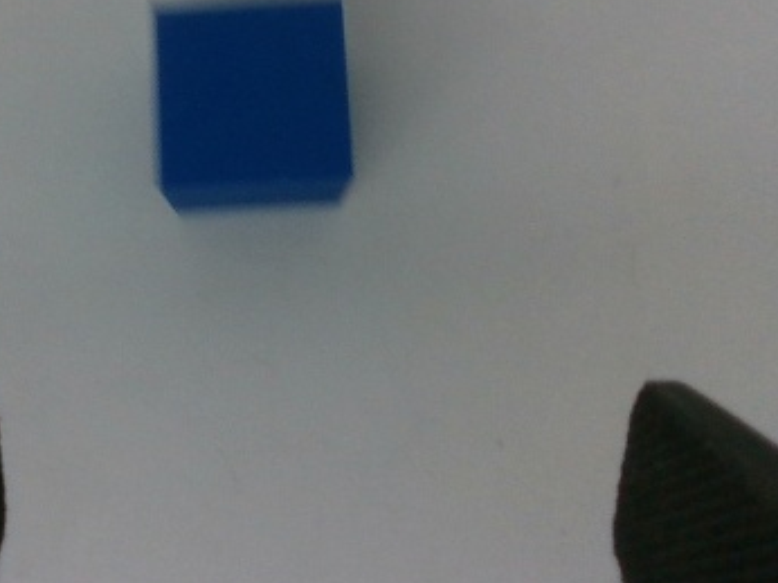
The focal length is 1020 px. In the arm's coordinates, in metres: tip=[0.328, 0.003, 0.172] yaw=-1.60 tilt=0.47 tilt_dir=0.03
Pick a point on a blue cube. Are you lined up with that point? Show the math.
Blue cube: pixel (252, 104)
Spot straight below the gripper: (295, 369)
Gap right in the picture ≈ -0.011 m
Gap up in the picture ≈ 0.066 m
Picture right, in the arm's axes = (cos(yaw), sin(yaw)) = (cos(-1.60), sin(-1.60)) = (-0.029, -1.000)
Picture up, in the arm's axes = (-sin(yaw), cos(yaw)) = (1.000, -0.029)
Move = gap right × picture right + gap up × picture up = -0.011 × (-0.029, -1.000) + 0.066 × (1.000, -0.029) = (0.066, 0.009) m
Goal = tip + move = (0.328, 0.003) + (0.066, 0.009) = (0.394, 0.012) m
Distance to move = √(0.066² + 0.009²) = 0.067 m
Lined up (within 0.02 m)? 0.067 ≥ 0.02, so no
